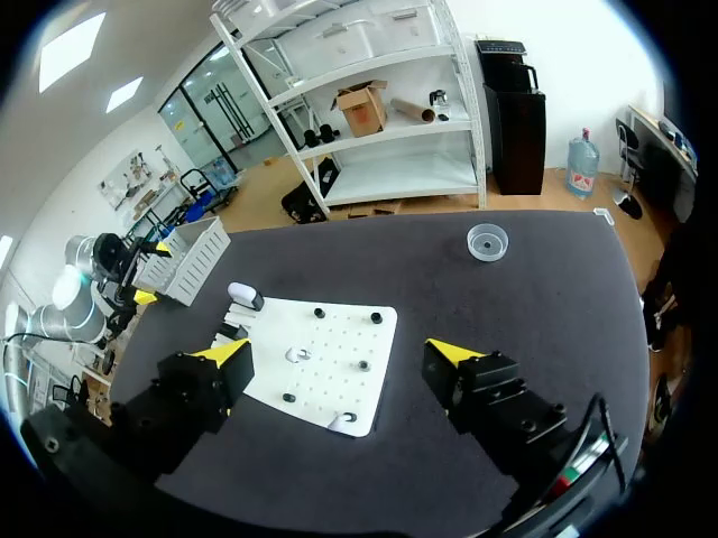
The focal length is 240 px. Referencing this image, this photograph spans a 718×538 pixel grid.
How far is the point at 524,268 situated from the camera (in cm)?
24.7

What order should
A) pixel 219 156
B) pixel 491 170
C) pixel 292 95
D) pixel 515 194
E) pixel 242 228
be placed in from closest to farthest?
pixel 292 95
pixel 515 194
pixel 491 170
pixel 242 228
pixel 219 156

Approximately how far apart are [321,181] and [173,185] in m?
3.572

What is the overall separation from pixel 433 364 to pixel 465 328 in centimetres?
18.1

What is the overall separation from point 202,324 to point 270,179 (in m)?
2.931

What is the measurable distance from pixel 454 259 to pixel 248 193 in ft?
10.525

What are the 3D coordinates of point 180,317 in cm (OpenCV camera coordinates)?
(-39.5, 13.5, 45.8)

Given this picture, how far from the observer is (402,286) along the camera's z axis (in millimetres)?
309

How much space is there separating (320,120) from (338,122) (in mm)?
148

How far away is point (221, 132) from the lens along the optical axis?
3.324 m

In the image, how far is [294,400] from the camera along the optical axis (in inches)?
9.59

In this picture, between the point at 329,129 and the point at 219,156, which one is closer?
the point at 329,129

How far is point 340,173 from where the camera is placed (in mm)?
1936

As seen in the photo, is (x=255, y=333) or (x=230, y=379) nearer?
(x=230, y=379)

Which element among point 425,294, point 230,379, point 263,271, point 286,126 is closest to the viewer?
point 230,379

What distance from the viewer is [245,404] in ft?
0.877

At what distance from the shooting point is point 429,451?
0.544ft

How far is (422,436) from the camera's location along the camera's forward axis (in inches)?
7.06

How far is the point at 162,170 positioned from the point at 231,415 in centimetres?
483.4

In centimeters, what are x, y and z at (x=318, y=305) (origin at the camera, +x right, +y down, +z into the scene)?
(-3.8, 6.2, 33.1)

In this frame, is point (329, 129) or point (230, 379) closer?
point (230, 379)

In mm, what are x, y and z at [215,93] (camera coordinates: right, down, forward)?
(-2105, -2748, 2717)

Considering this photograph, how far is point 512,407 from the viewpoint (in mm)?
46
